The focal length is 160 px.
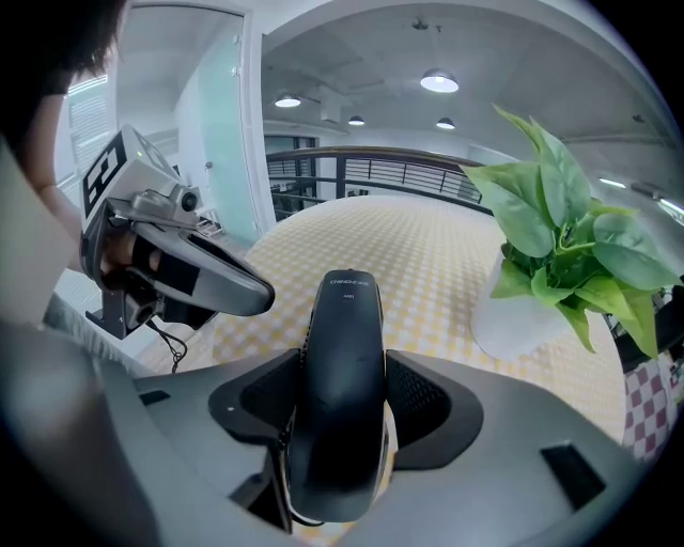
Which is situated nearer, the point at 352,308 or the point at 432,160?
the point at 352,308

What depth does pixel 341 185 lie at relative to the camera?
1.097 m

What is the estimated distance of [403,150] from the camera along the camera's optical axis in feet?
2.505

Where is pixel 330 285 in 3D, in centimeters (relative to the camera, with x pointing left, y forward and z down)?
(0.8, 13.1, 1.2)

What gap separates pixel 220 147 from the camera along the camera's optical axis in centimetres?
109.3

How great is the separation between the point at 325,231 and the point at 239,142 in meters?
1.373

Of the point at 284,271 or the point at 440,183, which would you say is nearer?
the point at 284,271

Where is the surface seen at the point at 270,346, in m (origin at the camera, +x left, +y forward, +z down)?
(0.070, 0.146, 0.076)

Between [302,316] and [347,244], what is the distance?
178 mm

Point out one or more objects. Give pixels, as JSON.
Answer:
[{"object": "white pot", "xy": [523, 315]}]

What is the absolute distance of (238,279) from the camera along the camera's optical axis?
89mm

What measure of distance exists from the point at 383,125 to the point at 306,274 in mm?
6827

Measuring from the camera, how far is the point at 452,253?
28.9cm

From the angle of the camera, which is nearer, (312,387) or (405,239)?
(312,387)

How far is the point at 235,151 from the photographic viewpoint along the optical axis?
103.1cm

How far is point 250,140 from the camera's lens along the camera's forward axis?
0.970 meters

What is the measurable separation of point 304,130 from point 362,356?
6482 mm

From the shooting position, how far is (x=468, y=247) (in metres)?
0.315
